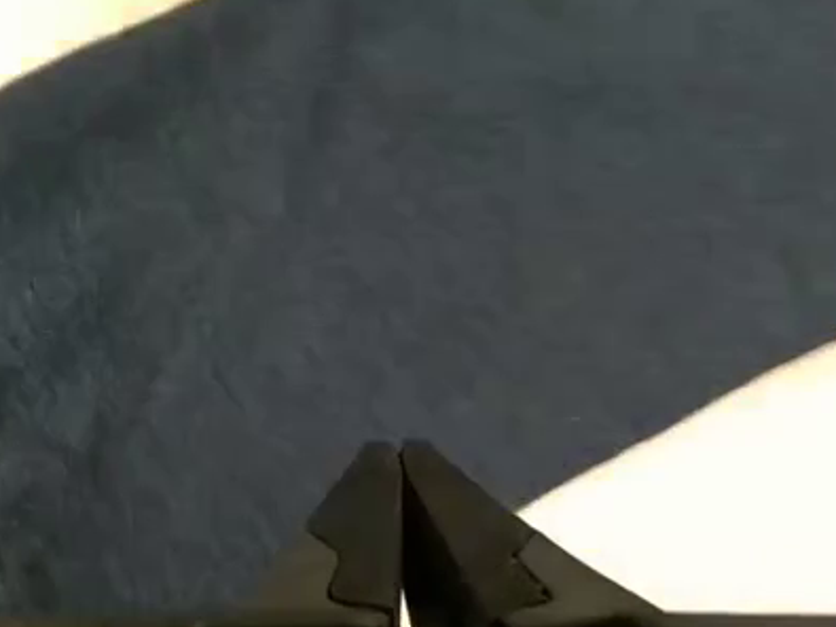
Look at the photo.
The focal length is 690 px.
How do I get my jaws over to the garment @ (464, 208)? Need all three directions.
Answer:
Head 1.2 inches to the right, 1.0 inches up and 4.2 inches forward.
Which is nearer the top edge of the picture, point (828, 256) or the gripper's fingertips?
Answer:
Point (828, 256) is nearer the top of the picture than the gripper's fingertips.
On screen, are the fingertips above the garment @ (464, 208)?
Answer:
No.
